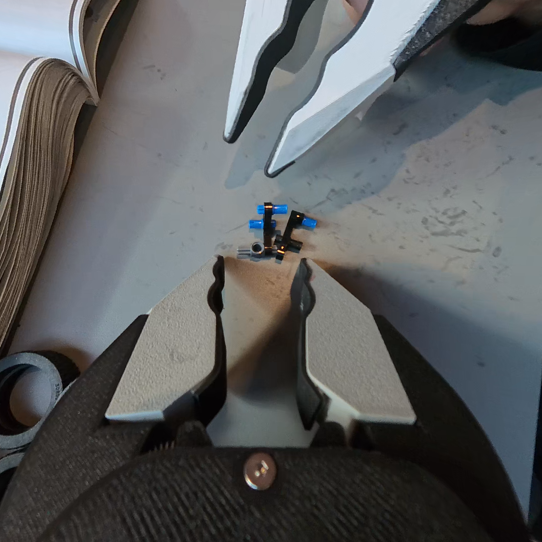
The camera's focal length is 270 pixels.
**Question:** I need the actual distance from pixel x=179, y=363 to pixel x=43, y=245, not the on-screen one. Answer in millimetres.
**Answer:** roughly 137 mm

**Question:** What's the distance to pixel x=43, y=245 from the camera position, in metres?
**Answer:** 0.15 m, roughly.

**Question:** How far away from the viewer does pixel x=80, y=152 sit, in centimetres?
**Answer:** The depth is 17 cm.

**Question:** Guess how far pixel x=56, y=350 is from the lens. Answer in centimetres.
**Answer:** Roughly 14 cm.

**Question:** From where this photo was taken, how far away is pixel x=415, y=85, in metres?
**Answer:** Around 0.20 m.

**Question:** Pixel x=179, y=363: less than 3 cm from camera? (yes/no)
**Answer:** No

